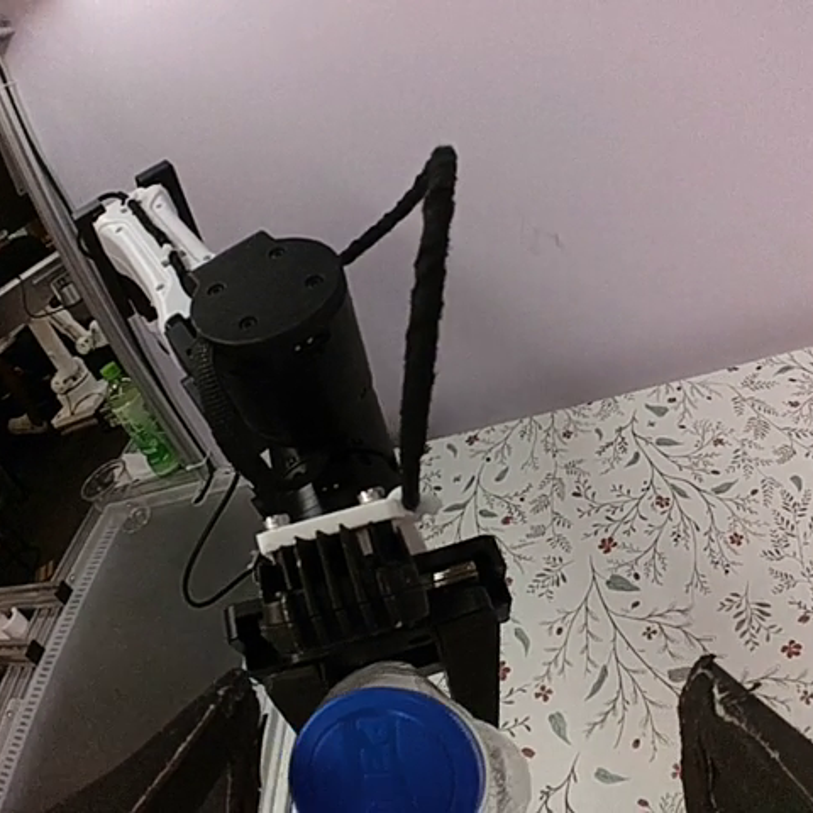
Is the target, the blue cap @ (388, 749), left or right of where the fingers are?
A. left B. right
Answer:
A.
